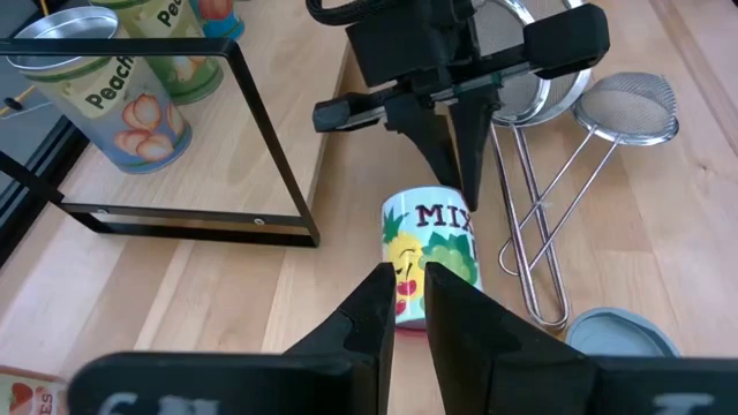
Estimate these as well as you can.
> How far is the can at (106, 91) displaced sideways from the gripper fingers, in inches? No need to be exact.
left 7in
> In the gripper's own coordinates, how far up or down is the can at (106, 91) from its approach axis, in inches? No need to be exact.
up 2in
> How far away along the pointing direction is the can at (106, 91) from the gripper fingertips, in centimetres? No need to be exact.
~16cm
